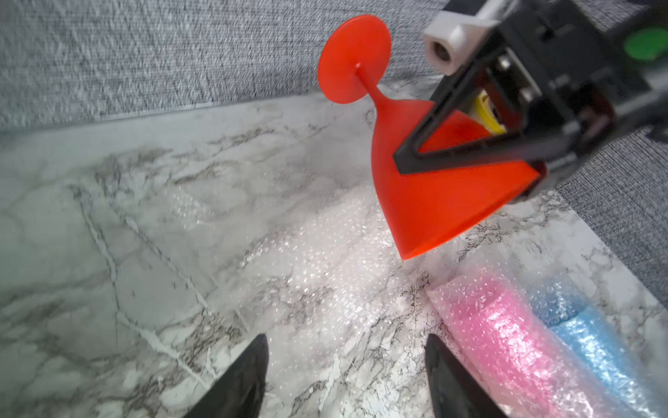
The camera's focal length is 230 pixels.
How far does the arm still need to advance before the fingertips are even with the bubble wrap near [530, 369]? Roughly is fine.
Roughly 0.08 m
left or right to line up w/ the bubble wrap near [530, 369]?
Right
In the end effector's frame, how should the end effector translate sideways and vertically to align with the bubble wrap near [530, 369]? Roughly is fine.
0.18 m to the right, then 0.14 m down
